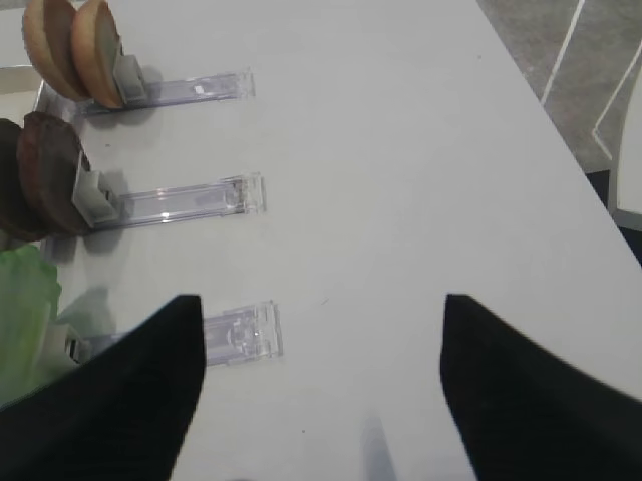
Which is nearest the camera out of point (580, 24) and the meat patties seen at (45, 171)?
The meat patties seen at (45, 171).

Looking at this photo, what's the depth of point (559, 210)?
~39 centimetres.

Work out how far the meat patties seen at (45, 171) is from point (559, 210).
~38 centimetres.

